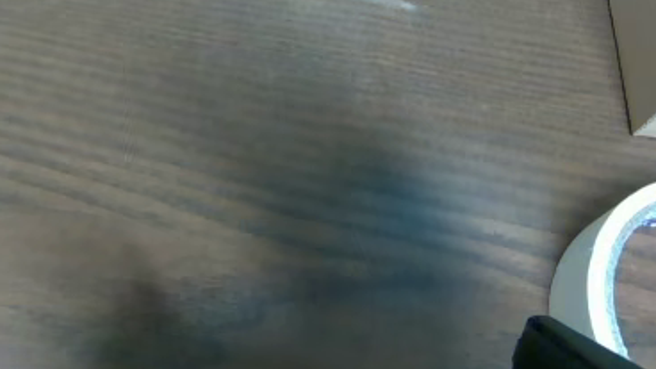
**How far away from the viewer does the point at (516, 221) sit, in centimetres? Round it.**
Roughly 20 centimetres.

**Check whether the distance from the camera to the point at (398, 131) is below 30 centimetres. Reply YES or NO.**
YES.

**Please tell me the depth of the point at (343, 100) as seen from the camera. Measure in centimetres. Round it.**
21 centimetres.

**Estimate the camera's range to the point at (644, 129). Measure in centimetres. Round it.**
Looks like 22 centimetres.

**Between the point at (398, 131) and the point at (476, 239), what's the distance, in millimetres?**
My estimate is 45 millimetres.

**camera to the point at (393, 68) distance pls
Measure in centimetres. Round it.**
Somewhere near 22 centimetres.

